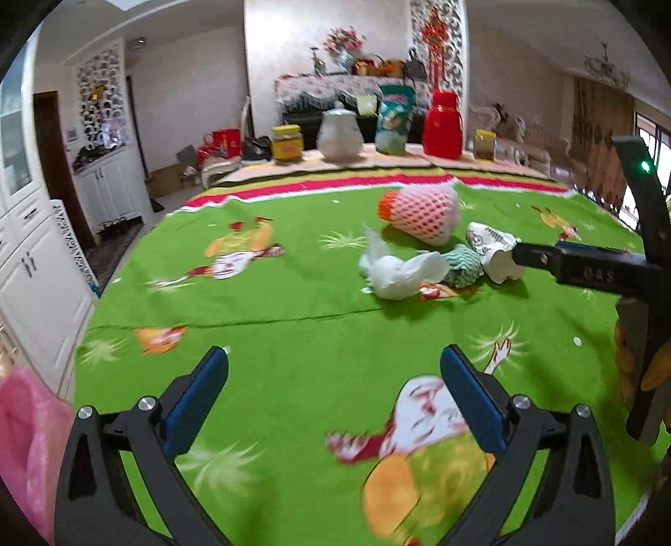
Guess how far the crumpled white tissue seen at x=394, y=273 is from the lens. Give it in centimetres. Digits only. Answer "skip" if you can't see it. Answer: 22.0
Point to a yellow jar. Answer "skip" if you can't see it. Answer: x=287, y=143
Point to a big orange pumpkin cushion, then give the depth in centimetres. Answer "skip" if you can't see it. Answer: skip
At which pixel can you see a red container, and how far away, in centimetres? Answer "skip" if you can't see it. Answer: x=443, y=126, 66.6 cm
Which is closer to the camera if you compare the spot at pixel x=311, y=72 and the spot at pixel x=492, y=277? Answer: spot at pixel x=492, y=277
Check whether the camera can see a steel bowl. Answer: no
